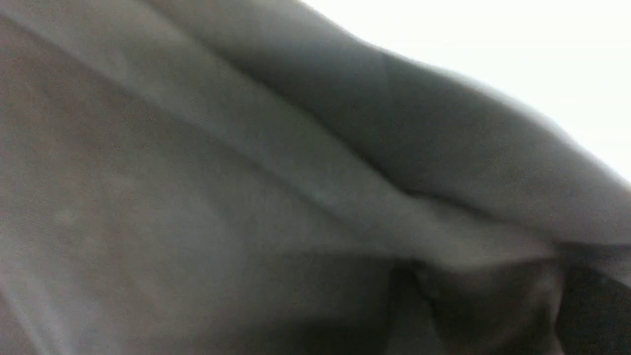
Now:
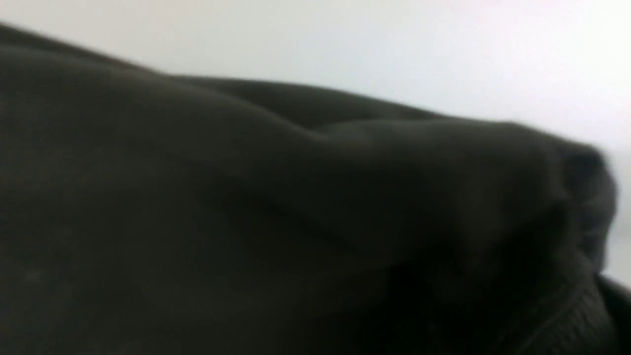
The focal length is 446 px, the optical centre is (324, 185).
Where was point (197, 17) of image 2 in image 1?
out of view
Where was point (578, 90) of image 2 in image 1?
out of view
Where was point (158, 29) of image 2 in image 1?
out of view
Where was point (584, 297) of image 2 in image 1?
on the gripper
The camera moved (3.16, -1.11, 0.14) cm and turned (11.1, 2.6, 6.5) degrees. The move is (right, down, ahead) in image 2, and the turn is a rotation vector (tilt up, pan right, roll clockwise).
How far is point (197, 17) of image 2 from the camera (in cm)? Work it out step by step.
In image 1: out of view, so can't triangulate
Depth by eye: about 11.4 cm
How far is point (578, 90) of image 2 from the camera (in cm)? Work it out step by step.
In image 1: out of view, so can't triangulate
Depth by eye: about 10.8 cm
